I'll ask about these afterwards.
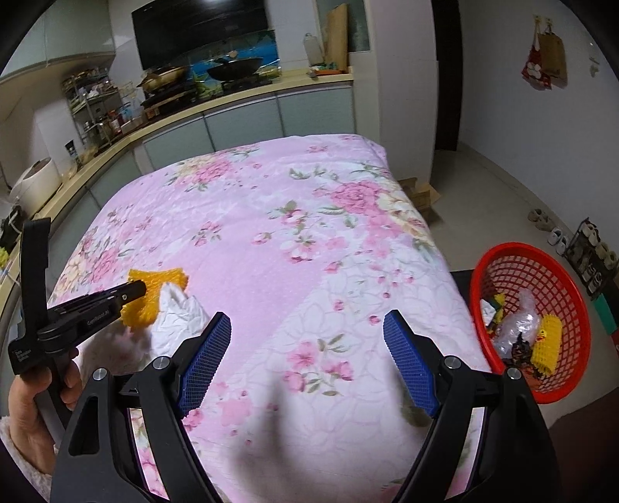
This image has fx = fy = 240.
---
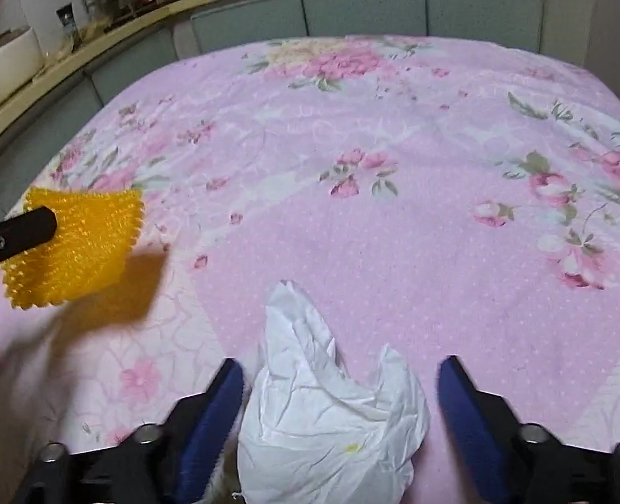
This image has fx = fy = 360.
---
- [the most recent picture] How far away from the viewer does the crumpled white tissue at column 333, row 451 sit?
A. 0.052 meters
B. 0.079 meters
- B
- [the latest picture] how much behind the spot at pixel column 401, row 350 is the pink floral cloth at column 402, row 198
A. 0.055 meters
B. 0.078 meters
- A
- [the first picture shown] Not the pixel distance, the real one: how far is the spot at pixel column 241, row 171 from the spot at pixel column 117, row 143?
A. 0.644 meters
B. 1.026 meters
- B
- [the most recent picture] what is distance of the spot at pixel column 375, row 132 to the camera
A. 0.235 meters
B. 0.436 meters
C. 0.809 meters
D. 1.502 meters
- A
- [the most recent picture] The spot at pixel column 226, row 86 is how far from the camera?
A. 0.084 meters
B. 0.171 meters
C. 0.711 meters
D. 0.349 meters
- D
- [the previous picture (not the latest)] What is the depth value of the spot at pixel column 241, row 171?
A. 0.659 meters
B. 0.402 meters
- B
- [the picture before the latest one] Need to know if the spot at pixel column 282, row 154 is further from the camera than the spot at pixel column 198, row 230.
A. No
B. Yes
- B
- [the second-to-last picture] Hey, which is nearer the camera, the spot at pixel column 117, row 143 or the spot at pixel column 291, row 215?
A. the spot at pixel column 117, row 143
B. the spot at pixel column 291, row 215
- B
